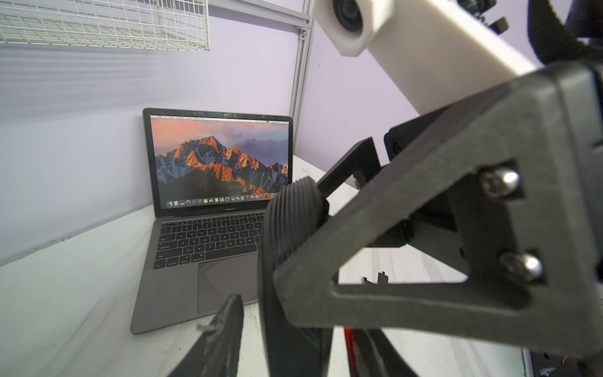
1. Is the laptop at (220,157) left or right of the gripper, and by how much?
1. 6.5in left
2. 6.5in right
1. 6.5in left
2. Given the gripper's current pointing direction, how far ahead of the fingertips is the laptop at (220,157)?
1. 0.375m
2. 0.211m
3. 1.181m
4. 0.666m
1. 0.375m
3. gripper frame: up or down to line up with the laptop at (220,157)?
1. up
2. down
2. down
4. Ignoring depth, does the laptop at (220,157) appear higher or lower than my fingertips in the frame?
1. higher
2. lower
1. higher
